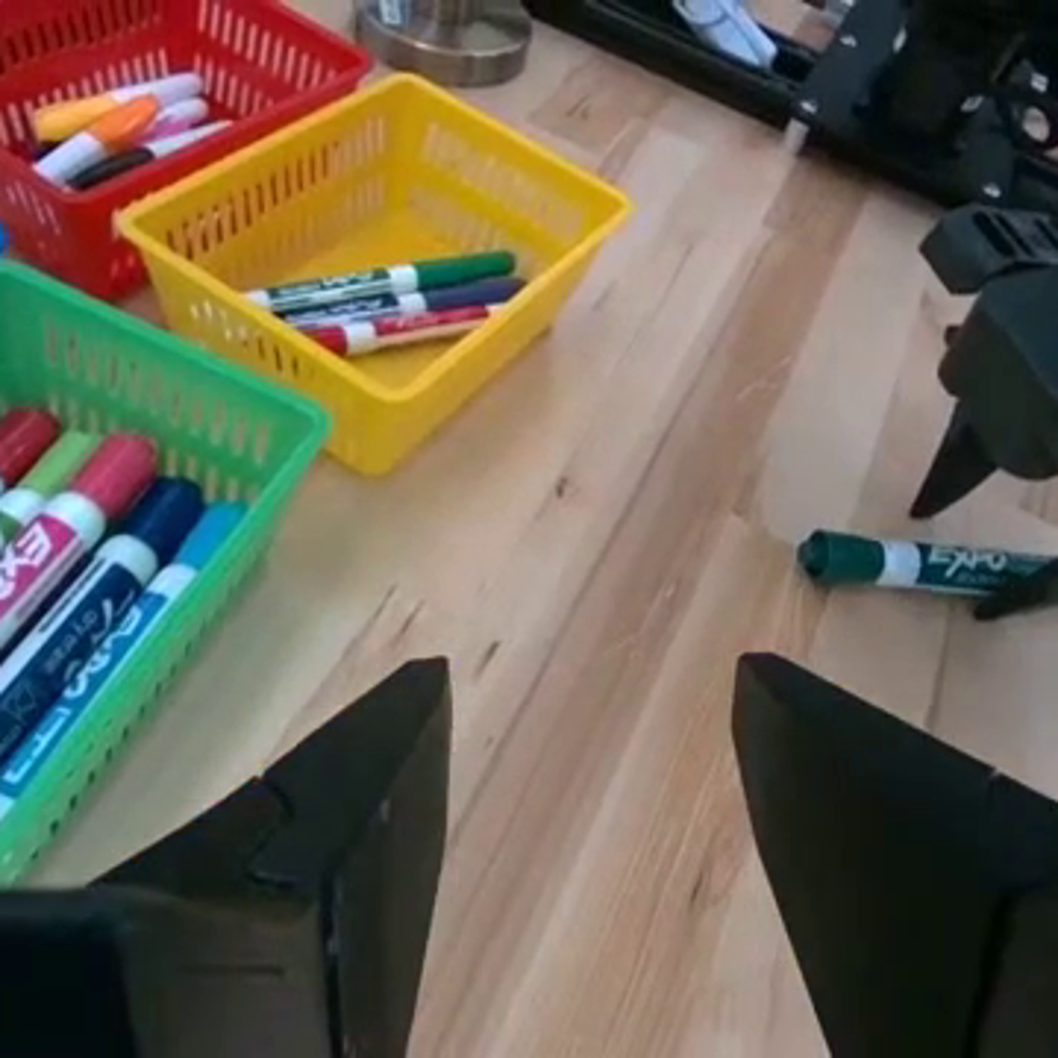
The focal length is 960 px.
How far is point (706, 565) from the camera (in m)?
0.34
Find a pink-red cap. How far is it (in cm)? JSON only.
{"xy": [113, 480], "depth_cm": 27.6}
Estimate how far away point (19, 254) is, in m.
0.34
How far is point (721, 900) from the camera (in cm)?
26.4
